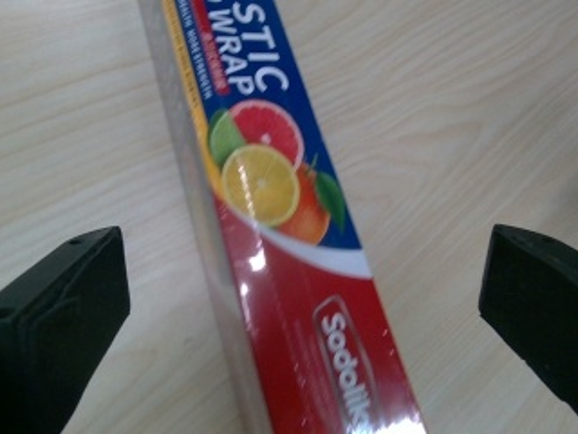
Determine the distance from the spot at (156, 331) to the spot at (201, 279). In inches, please. Return JSON.
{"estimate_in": 1.2}

distance from camera to the spot at (201, 279)? In inches, please. Return JSON.
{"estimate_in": 7.0}

Determine whether the spot at (501, 125) is located at a distance greater than 5 inches from the camera. Return JSON.
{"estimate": true}

How far back from the lens is the spot at (174, 140)? In inches, please. Return JSON.
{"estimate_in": 7.2}

Roughly how far is the spot at (501, 125) from the spot at (421, 364) in the actual scene? In inches, please. Return JSON.
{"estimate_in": 6.6}

How long would a straight line from the spot at (197, 366) to the spot at (174, 140) be? In inches, please. Return JSON.
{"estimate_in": 4.1}

From the viewpoint of this shot, is the spot at (188, 56) under 2 inches away? Return JSON.
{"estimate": false}

From the camera's point of view, is the spot at (421, 364) or the spot at (197, 366) farther away? Return JSON.
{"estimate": "spot at (421, 364)"}

